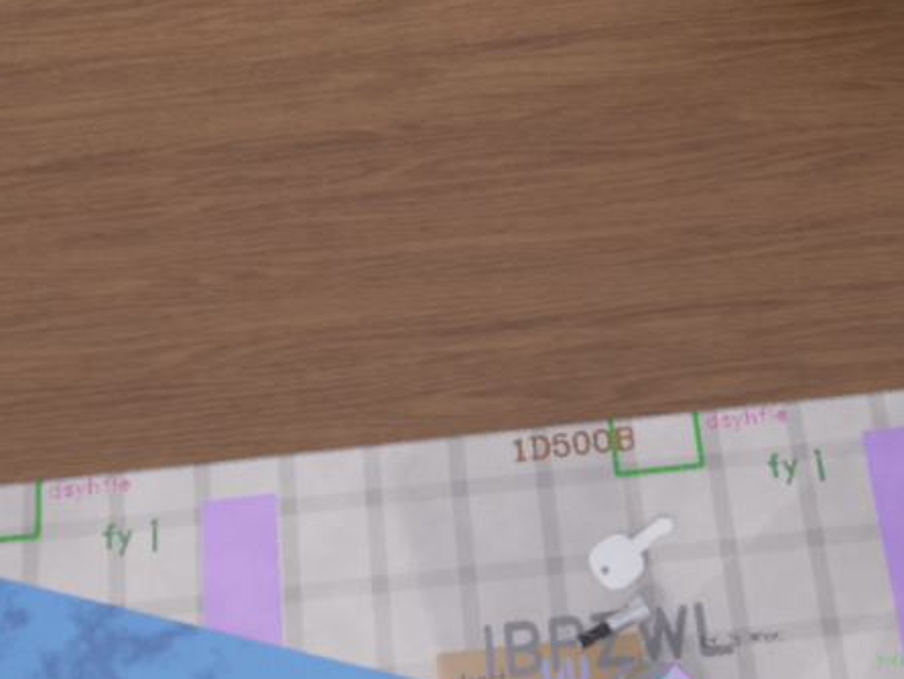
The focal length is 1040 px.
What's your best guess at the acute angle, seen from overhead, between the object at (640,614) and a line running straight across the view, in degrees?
27
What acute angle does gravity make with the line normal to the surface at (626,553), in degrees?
1
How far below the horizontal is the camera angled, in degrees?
72
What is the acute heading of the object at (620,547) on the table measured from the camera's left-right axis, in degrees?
35
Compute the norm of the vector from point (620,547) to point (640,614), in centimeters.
3
